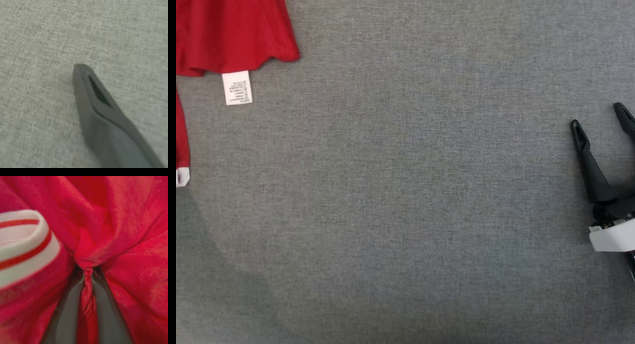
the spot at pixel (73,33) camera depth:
12 centimeters.
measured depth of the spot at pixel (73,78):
10 centimeters.
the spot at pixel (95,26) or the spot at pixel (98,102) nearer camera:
The spot at pixel (98,102).
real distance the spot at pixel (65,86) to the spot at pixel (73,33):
3 centimeters.
